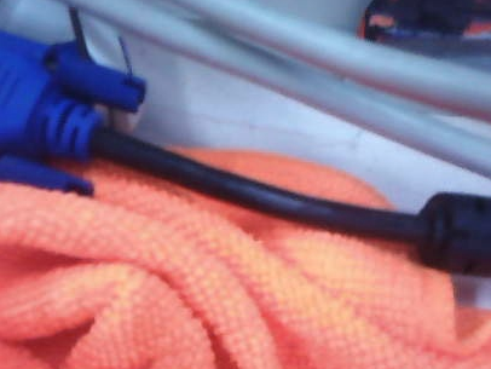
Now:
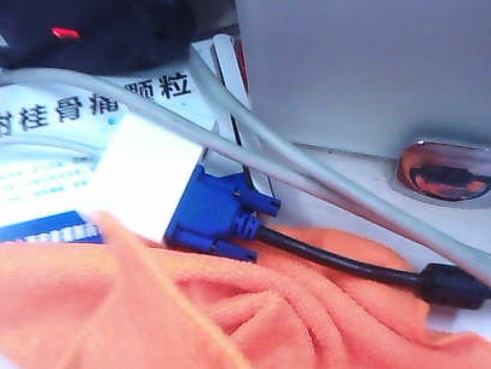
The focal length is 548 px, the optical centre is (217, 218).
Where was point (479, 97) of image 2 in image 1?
out of view
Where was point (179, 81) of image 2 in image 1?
out of view
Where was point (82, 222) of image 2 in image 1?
out of view
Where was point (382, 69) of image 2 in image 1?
out of view
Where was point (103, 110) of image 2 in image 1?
out of view
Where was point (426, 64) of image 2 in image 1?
out of view
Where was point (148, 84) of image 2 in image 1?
out of view
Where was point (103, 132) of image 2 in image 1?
out of view
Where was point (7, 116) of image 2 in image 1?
out of view
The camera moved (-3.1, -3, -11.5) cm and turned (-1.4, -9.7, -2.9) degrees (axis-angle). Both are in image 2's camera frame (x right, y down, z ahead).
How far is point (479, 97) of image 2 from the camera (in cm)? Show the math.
Same point in image 1: out of view, so can't triangulate
Estimated depth ≈ 20.0 cm
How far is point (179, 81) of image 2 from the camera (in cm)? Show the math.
Same point in image 1: out of view, so can't triangulate
Estimated depth ≈ 25.9 cm
